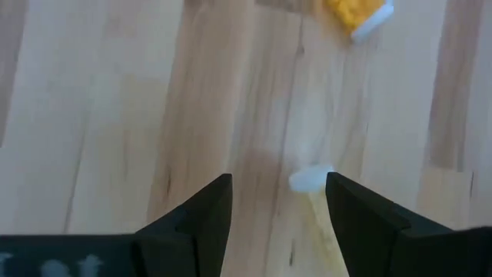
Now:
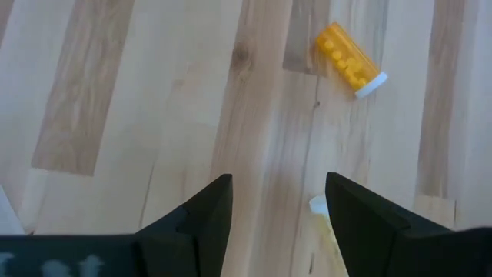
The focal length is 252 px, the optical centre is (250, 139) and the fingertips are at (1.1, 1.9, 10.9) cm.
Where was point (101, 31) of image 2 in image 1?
out of view
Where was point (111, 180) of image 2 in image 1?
[27, 150]
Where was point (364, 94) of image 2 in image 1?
[362, 33]
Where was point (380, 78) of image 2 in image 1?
[383, 12]
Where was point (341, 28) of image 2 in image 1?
out of view
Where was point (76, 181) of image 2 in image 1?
out of view
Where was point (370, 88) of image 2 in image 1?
[371, 25]
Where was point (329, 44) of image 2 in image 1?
out of view
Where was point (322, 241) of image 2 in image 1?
[306, 225]
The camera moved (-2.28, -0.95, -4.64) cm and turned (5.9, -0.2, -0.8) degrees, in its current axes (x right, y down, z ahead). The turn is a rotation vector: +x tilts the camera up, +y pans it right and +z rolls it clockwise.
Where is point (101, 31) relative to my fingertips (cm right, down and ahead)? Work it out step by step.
Match in image 1: out of view, so can't triangulate
Depth by eye ≈ 20.3 cm
Right of the camera ≈ -12.2 cm
Down from the camera ≈ -8.9 cm
Offset = (right, down, depth) - fingertips = (-12.2, -8.9, 20.3) - (1.1, 1.9, 10.9) = (-13.3, -10.8, 9.4) cm
Would closing now pinch that exact spot? no
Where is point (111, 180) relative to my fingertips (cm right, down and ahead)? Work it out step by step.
Match in image 1: (27, 150)
Lens distortion: small
Corrected for the turn = (27, 150) rotated by (-5.9, 0.2, 0.8) degrees = (26, 173)
Disparity in x = 26 - 111 = -85 px
Pixels from centre = 26 - 250 = -224 px
Depth = (focal length · move right - pixels from centre · move ahead) / disparity = (252 · (-2.28) - (-224) · (-4.64)) / (-85) = (-574.56 - 1039.36) / (-85) = -1613.92 / (-85) = 19.0 cm
Right of the camera ≈ -10.6 cm
Down from the camera ≈ 3.1 cm
Offset = (right, down, depth) - fingertips = (-10.6, 3.1, 19.0) - (1.1, 1.9, 10.9) = (-11.7, 1.2, 8.1) cm
Would closing now pinch that exact spot? no
